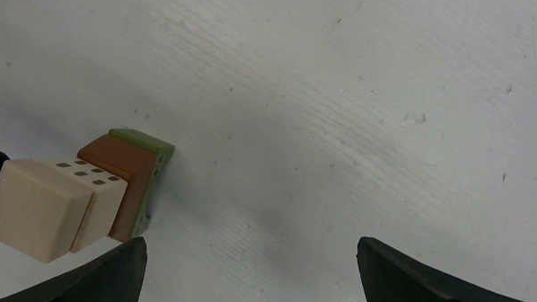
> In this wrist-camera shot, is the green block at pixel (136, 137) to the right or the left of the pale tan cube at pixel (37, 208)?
right
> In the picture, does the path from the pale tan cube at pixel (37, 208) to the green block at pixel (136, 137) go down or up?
up
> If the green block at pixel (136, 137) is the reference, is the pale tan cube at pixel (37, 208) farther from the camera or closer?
closer
